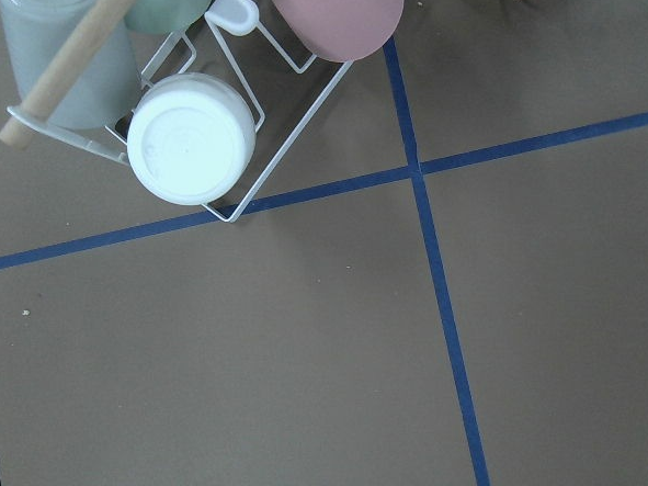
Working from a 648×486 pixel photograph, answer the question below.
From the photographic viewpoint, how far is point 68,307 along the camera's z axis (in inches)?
16.99

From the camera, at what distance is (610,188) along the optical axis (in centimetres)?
38.4

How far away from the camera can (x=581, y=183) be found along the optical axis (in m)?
0.39

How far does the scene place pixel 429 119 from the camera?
399mm

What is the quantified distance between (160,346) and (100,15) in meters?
0.27

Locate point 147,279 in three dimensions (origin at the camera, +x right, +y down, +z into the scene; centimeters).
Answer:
(-14.6, 3.0, 42.4)

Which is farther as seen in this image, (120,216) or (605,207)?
(120,216)

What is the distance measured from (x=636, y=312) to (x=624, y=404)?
70mm

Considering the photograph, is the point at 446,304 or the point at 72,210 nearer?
the point at 446,304

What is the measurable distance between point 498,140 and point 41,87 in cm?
30.8

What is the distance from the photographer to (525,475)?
0.39 m

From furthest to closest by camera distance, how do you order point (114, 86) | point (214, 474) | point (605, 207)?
1. point (214, 474)
2. point (605, 207)
3. point (114, 86)

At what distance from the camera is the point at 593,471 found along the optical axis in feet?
1.26

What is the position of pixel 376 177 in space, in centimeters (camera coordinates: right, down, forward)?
(4.2, -5.2, 40.4)

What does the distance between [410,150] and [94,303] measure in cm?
28.9

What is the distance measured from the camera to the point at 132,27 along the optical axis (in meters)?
0.33

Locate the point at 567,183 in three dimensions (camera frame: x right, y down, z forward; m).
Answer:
(0.186, -0.045, 0.388)

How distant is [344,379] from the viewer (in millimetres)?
406

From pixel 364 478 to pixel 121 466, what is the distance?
0.20 metres

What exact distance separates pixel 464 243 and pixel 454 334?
0.07 meters

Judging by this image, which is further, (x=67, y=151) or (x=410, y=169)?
(x=67, y=151)

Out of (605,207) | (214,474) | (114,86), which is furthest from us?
(214,474)

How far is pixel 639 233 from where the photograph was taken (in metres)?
0.38
